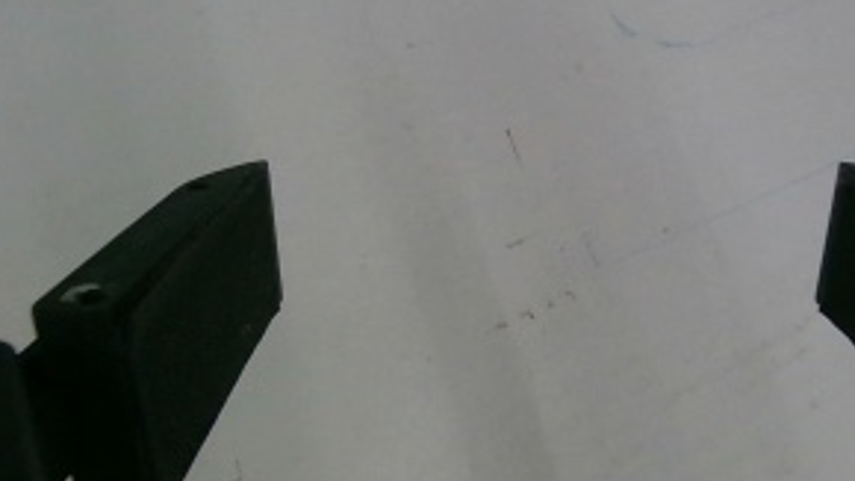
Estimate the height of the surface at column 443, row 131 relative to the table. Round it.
0 centimeters

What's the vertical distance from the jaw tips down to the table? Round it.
14 centimeters

